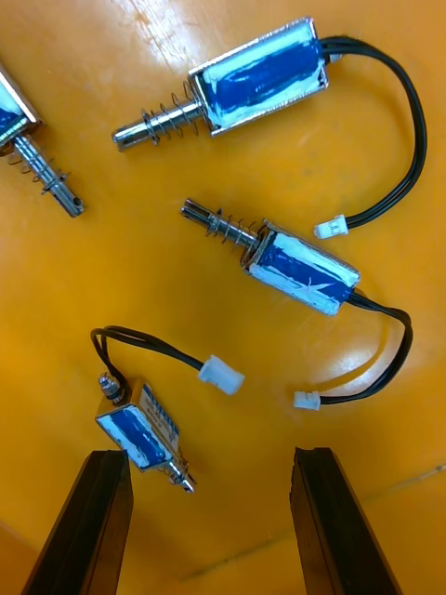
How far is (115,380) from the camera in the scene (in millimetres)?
120

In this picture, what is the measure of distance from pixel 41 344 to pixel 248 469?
9.5 cm

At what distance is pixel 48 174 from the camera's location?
0.09 meters

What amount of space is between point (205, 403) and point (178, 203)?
7.3cm

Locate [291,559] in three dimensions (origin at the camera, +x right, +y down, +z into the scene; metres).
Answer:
(0.034, 0.120, 0.160)

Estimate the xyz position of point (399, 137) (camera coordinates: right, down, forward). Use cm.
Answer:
(5.2, -4.3, 10.2)

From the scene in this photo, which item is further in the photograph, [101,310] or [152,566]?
[152,566]

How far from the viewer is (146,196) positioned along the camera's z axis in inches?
4.16

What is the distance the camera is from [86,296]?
0.12 m

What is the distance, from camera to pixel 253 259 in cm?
10.1

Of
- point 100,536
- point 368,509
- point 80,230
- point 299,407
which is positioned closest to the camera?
point 100,536

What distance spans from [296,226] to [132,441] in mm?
88

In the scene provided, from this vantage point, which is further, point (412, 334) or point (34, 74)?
point (412, 334)

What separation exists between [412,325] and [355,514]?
0.07 m

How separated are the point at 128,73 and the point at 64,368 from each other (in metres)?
0.10

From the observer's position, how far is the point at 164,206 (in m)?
0.11

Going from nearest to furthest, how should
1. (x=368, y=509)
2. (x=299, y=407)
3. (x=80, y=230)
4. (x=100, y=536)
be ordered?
(x=100, y=536), (x=80, y=230), (x=299, y=407), (x=368, y=509)

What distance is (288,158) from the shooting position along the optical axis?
4.07 inches

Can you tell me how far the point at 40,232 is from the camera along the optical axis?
0.11 metres

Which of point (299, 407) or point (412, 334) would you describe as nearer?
point (412, 334)

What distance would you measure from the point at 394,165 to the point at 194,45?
0.07 meters

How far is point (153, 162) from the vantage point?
102 millimetres

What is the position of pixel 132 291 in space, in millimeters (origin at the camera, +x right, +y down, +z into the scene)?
(-26, 1, 117)
